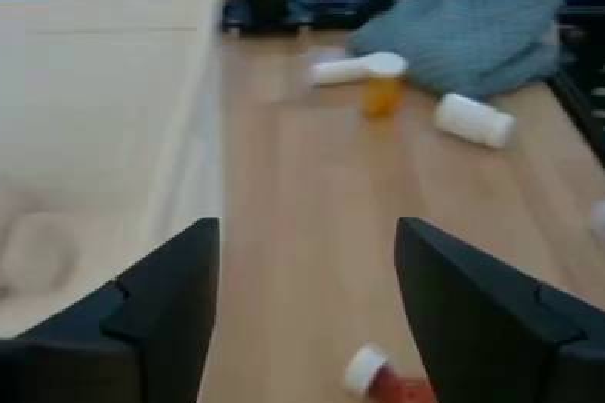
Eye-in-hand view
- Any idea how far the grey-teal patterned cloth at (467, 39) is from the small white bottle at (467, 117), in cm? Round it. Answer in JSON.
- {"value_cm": 15}
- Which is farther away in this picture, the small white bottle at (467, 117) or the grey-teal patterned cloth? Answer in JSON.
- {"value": "grey-teal patterned cloth"}
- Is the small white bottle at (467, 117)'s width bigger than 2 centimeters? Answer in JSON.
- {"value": true}
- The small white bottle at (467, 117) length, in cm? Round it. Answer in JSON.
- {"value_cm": 8}
